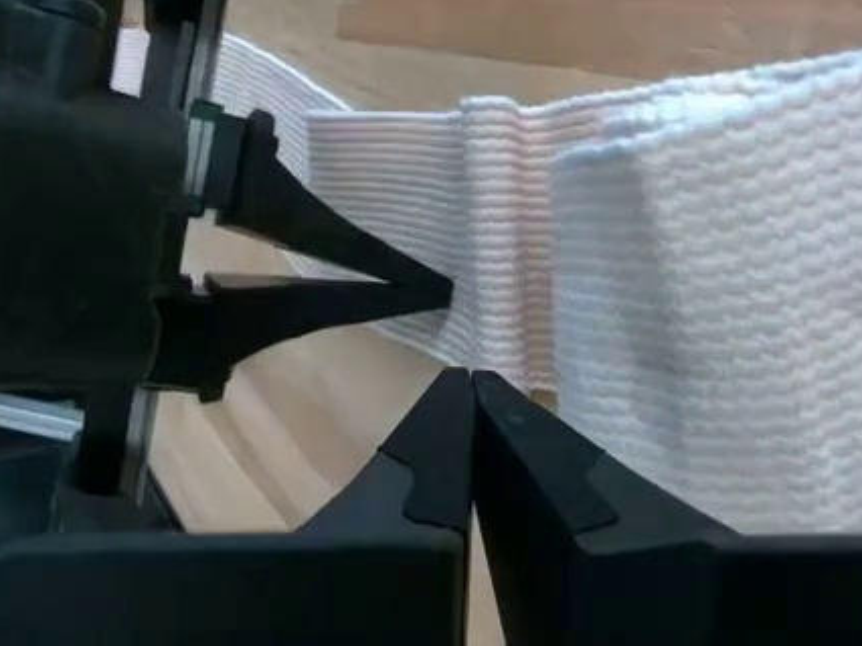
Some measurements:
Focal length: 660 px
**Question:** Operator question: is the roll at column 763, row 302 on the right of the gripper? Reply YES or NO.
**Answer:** YES

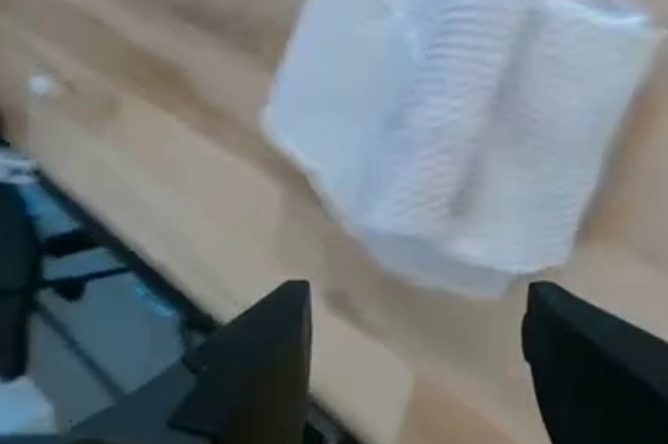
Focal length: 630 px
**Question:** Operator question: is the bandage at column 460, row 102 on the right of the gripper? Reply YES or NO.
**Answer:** YES

